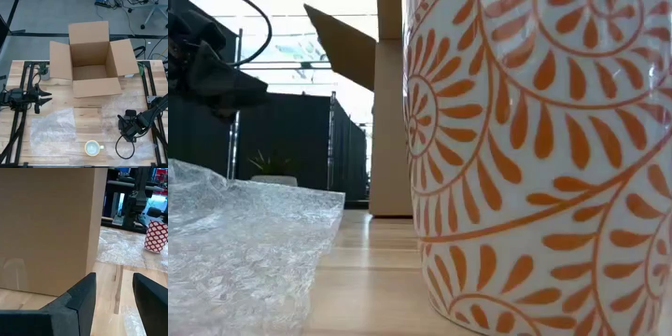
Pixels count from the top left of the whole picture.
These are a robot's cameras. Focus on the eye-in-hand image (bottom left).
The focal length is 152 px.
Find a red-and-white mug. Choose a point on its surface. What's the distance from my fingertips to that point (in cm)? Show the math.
Where the fingertips would meet: at (116, 280), depth ≈ 11.0 cm
Red-and-white mug: at (157, 236), depth ≈ 52.4 cm
Ahead = object depth - fingertip depth = 52.4 - 11.0 = 41.4 cm
Right of the fingertips ≈ 18.0 cm
Down from the fingertips ≈ -7.9 cm
Total distance = √(ahead² + right² + down²) = √(41.4² + 18.0² + (-7.9)²) = 45.8 cm
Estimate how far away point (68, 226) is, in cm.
23.5
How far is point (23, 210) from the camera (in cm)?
22.5
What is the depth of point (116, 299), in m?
0.327
